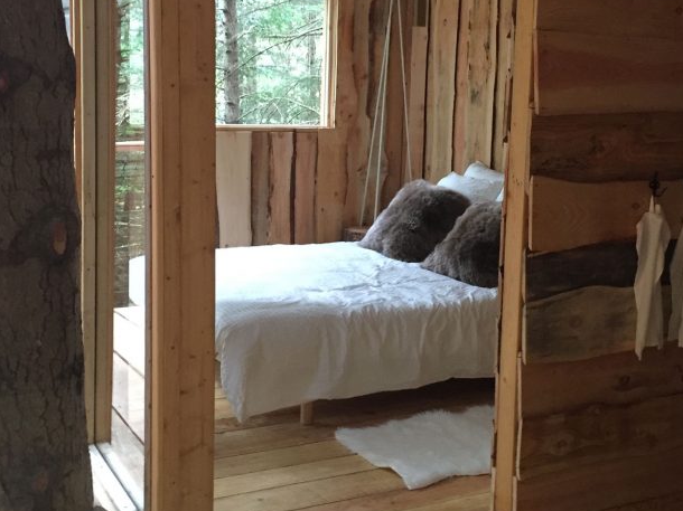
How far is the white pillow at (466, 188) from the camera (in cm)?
528.9
